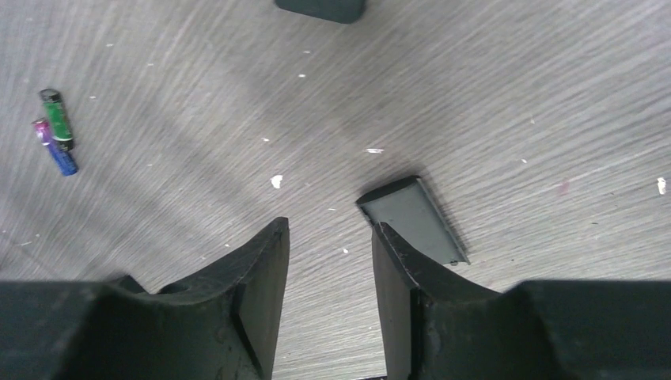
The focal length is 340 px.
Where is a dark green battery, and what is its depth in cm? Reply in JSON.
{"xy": [50, 95], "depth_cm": 22.1}
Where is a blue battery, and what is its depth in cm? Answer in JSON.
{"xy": [63, 160], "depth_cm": 25.1}
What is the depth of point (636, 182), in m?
0.145
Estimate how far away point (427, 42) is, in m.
0.141
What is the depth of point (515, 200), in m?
0.166
